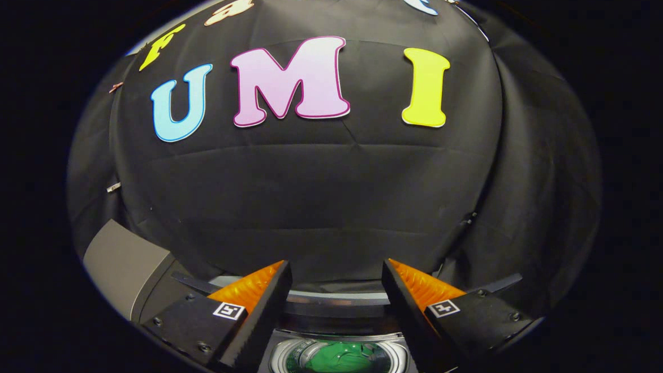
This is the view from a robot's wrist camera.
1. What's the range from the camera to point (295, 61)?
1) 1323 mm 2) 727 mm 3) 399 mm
3)
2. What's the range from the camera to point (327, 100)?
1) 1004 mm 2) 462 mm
2)
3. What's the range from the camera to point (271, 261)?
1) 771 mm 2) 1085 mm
1)
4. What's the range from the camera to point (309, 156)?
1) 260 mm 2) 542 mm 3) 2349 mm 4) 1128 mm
2)
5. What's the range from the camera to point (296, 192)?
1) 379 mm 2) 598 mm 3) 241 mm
2)
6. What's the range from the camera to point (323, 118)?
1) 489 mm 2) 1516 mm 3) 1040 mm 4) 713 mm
1)
